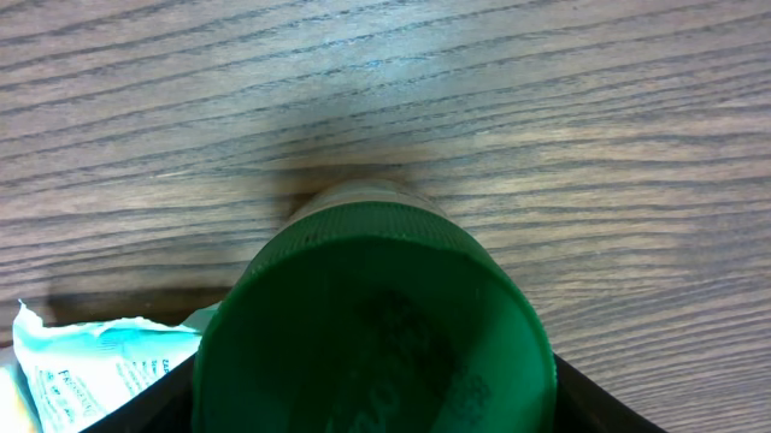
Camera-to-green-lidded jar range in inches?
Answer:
Around 2.5 inches.
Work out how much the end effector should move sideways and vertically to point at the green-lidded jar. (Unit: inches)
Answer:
Left: 0.0 inches, up: 1.1 inches.
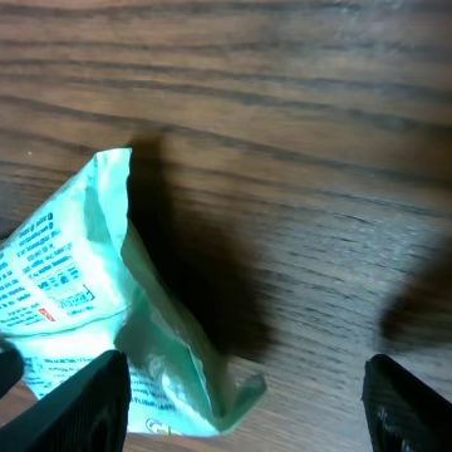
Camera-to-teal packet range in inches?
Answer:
Around 4.1 inches.
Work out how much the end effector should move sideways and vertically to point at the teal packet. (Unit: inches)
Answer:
Left: 1.9 inches, up: 0.5 inches.
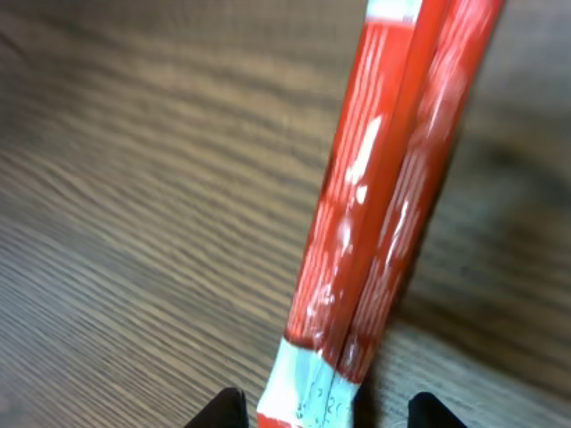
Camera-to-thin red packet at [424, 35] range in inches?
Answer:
Around 3.9 inches.
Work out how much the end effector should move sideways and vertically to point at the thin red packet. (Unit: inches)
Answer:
Right: 0.8 inches, up: 2.9 inches.
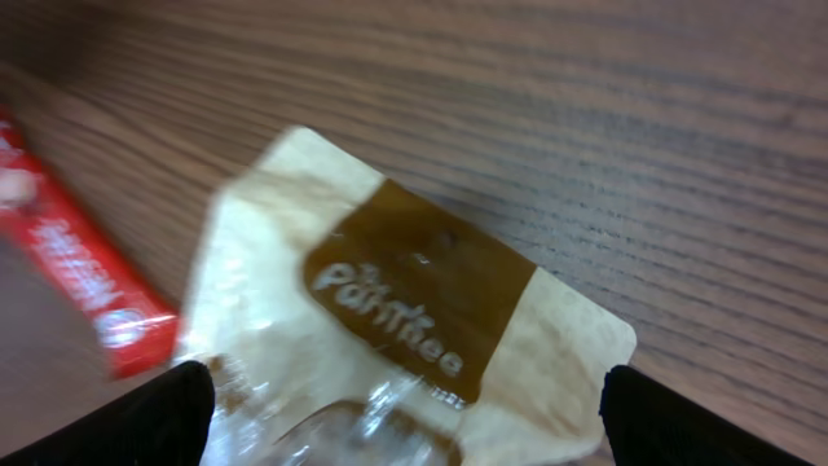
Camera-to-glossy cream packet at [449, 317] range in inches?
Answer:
Around 5.7 inches.
